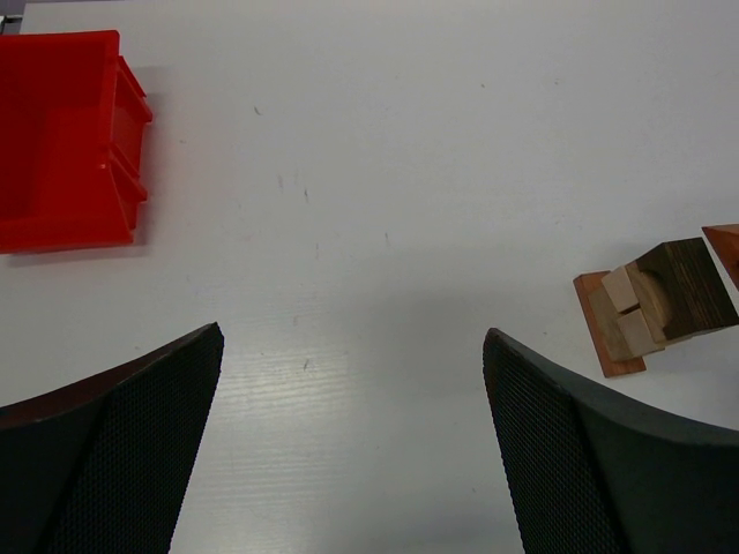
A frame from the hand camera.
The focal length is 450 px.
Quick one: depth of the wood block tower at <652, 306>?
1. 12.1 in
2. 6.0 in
1
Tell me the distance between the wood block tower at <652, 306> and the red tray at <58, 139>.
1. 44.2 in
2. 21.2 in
2
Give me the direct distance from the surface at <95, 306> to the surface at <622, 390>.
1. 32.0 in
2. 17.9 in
2
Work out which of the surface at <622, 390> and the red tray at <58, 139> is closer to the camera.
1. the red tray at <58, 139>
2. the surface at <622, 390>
2
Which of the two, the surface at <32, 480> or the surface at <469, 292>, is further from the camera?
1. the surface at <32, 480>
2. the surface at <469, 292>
2
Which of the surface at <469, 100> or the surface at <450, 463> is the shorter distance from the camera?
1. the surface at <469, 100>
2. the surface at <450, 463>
2
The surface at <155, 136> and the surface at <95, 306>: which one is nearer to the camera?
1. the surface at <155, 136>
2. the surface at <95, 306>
2
